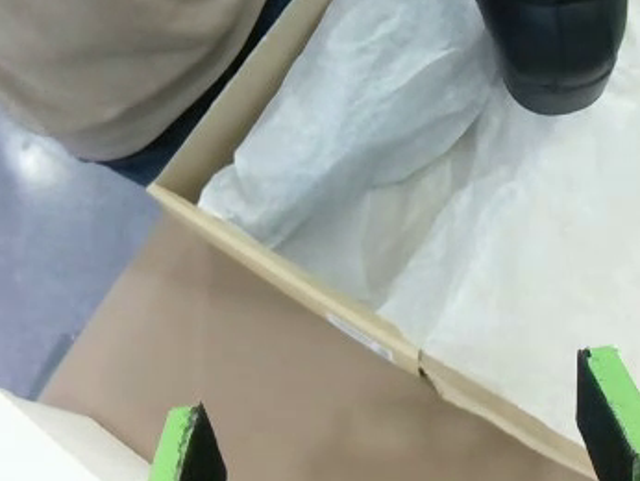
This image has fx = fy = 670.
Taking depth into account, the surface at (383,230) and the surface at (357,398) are 0.132 m apart.
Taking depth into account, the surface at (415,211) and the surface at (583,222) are 0.156 m apart.
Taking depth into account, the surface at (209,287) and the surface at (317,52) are 0.207 m apart.
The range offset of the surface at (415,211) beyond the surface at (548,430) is 0.145 m.
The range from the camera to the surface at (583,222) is 0.396 m.
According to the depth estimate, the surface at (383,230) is 0.525 m from the camera.
